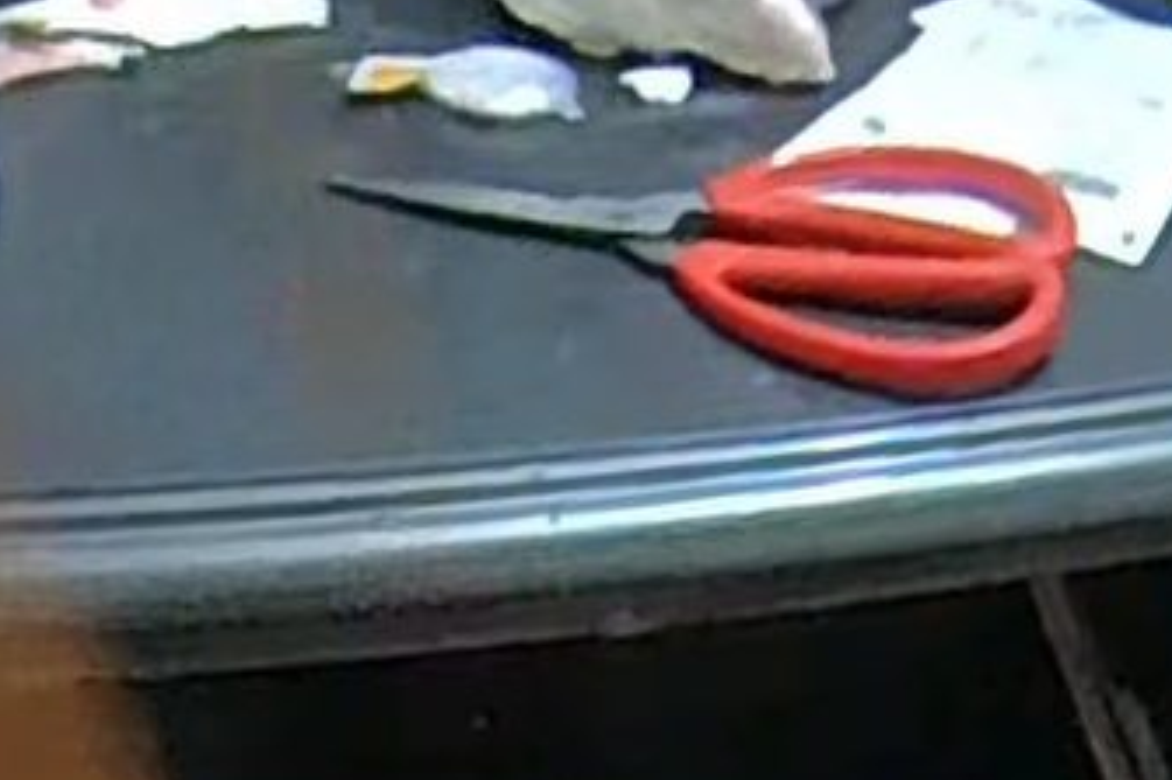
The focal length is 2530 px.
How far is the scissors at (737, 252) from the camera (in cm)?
56.2
